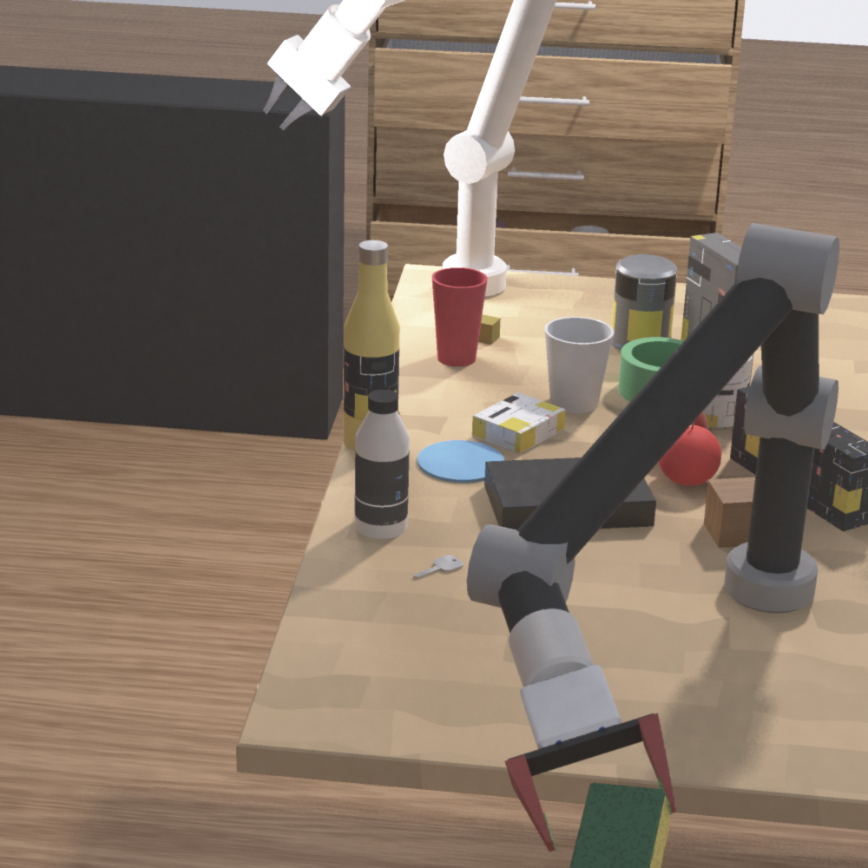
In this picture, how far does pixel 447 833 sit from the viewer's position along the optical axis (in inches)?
102.43

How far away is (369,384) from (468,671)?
446 mm

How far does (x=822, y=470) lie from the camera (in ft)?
6.509

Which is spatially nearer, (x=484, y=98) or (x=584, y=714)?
(x=584, y=714)

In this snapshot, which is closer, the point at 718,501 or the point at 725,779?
the point at 725,779

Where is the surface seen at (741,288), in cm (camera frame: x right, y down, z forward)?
(25.6, -12.1, 160.2)

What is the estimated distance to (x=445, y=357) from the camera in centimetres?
231.6

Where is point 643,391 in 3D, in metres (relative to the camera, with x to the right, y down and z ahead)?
(0.174, -0.035, 1.601)

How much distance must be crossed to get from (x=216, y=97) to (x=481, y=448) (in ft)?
5.004

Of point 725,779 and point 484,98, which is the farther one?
point 484,98

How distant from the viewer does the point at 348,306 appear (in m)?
4.248

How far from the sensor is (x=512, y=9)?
2342 millimetres

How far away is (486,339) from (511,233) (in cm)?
140.4

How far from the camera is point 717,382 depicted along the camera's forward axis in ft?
5.229

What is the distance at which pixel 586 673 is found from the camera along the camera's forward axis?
4.883 feet

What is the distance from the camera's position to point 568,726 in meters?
1.456

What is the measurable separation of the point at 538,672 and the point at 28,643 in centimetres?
166.9
